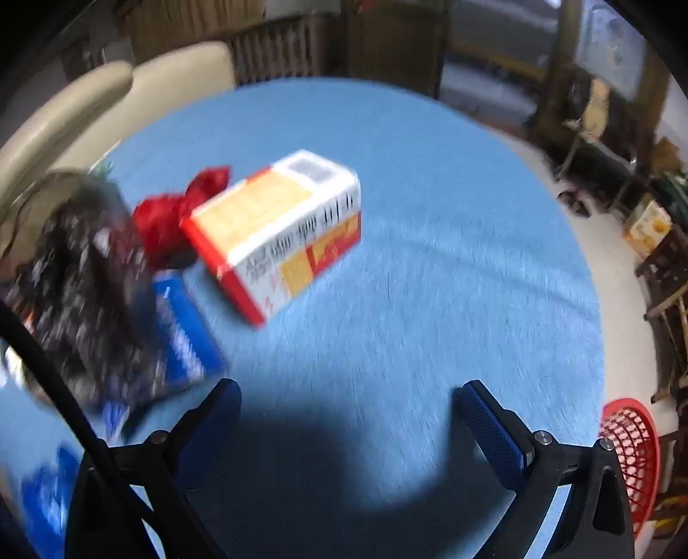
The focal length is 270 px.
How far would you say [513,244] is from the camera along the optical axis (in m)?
0.144

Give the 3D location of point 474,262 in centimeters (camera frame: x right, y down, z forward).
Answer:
(7.2, -2.3, 13.8)

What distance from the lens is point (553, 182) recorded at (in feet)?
3.953

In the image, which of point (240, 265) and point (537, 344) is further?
point (537, 344)

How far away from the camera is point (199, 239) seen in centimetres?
8.8

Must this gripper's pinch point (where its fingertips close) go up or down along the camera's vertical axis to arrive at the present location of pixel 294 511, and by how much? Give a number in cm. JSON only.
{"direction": "down", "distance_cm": 5.0}

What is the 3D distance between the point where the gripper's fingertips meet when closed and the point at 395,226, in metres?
0.089

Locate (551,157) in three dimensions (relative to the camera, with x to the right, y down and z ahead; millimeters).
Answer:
(1623, -1159, 1394)

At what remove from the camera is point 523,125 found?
65.90 inches

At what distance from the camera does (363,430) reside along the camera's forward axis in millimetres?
99

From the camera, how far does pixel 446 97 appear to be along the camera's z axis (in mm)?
1609

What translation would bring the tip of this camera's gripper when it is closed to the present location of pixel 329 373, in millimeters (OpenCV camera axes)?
(-9, -6, -18)

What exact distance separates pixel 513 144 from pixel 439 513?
2.177 m

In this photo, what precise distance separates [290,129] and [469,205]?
19.2 centimetres

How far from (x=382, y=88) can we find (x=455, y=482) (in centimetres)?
44.6

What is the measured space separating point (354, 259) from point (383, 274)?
0.71 inches

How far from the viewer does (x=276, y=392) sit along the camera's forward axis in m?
0.108

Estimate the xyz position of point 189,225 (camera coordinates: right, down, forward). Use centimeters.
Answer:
(-6.5, -3.2, 9.1)

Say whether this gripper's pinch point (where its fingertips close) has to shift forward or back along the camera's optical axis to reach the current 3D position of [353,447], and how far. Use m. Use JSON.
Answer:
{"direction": "back", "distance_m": 0.033}

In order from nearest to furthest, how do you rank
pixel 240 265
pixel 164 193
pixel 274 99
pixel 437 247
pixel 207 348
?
pixel 240 265, pixel 207 348, pixel 437 247, pixel 164 193, pixel 274 99

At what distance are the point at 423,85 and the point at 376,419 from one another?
2.244 m

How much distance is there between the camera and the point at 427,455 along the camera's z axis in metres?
0.093

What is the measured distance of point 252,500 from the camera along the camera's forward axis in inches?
3.30

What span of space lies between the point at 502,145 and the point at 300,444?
0.320m

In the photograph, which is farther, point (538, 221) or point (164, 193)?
point (164, 193)

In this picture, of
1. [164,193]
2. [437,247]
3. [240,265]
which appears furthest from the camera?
[164,193]
